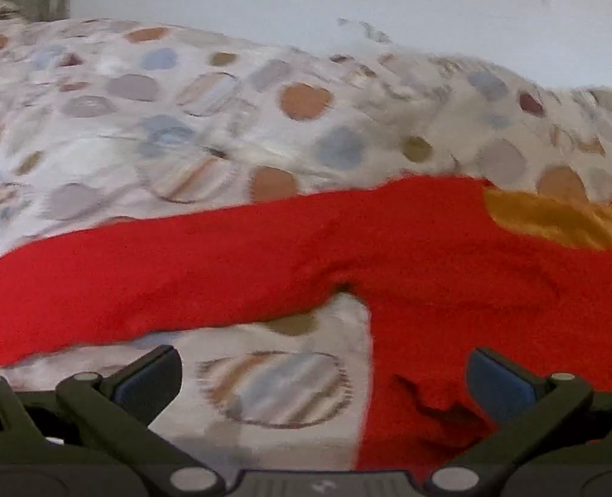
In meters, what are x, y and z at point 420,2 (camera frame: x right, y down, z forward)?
(0.325, -0.714, 1.126)

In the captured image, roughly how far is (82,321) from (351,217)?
21.3cm

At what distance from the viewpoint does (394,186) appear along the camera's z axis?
385mm

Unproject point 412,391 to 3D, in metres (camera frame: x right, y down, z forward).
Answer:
(0.054, 0.074, 0.218)

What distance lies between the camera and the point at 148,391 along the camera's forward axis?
112mm

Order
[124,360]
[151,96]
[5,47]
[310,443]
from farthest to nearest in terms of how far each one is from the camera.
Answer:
[5,47], [151,96], [124,360], [310,443]

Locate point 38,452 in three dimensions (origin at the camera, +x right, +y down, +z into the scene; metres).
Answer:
(-0.045, 0.034, 0.059)

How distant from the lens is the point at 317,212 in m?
0.36

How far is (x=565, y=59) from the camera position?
108.6 centimetres

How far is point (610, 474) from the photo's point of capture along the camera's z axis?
0.05m

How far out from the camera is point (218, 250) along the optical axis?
0.32 m

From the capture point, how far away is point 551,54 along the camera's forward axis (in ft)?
3.59

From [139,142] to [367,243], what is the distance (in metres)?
0.24

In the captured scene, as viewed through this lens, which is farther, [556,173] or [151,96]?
[151,96]

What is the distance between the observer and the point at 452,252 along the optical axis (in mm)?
315

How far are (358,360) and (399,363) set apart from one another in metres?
0.03

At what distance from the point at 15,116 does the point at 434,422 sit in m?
0.53

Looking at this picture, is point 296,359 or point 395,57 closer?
point 296,359

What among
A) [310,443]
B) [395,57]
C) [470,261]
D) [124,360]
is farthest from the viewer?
[395,57]

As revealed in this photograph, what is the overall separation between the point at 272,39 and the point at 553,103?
97.3 cm

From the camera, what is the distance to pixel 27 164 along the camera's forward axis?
1.217 feet

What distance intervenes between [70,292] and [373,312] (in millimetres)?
207
